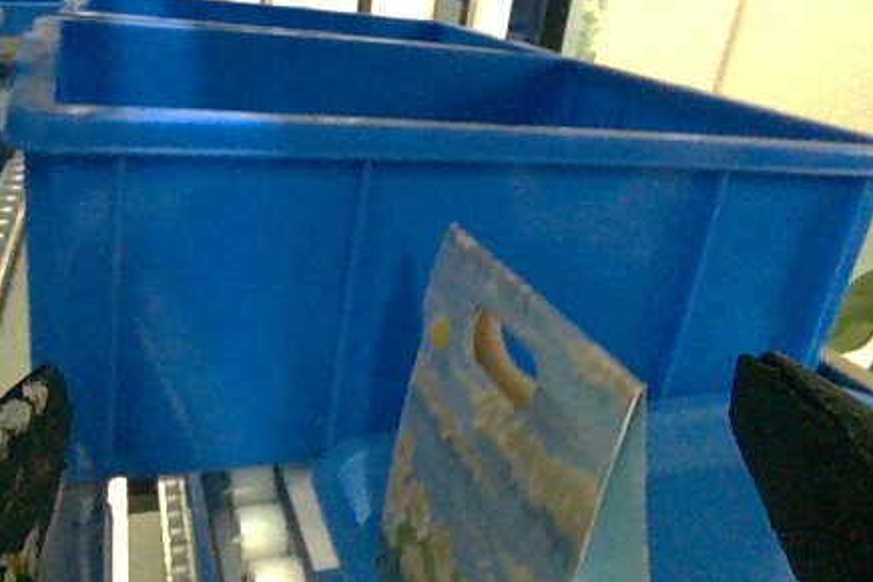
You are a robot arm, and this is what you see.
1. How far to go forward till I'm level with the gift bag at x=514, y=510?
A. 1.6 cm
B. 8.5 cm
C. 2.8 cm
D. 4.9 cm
B.
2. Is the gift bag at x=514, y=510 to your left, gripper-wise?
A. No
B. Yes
A.
